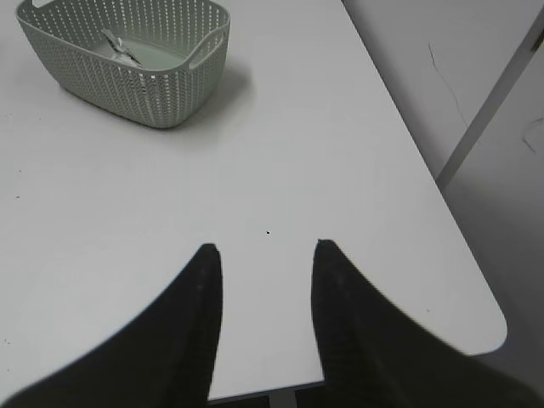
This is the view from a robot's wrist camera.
Identify whichever of the basket at (137, 81) and the surface at (252, 378) lies farther from the camera.
Answer:
basket at (137, 81)
Please verify whether the lens is less than 0.2m from the surface at (82, 227). Yes or no?
Answer:
No
Verify: the surface at (175, 308) has smaller depth from the camera than the surface at (423, 234). Yes or no?
Answer:
Yes
How far away does the surface at (168, 318) sit from the point where this was shot in m? No need to be exact.
Answer:
0.08
Which lies at the greater depth: the surface at (342, 385) or the surface at (123, 66)?
Answer:
surface at (123, 66)
